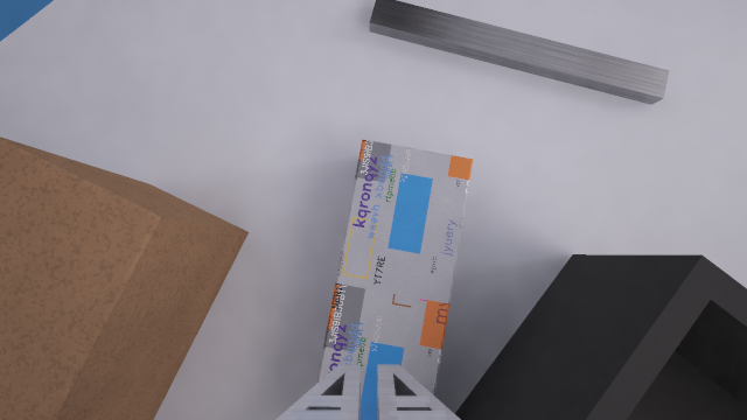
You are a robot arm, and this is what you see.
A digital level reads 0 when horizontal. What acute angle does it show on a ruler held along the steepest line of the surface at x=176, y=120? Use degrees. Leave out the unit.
0
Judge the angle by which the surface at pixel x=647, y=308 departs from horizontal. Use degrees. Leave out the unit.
90
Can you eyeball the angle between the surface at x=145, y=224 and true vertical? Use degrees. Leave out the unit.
89
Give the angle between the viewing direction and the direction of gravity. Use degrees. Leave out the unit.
6
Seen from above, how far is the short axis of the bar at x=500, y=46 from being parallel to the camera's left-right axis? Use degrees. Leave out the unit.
79
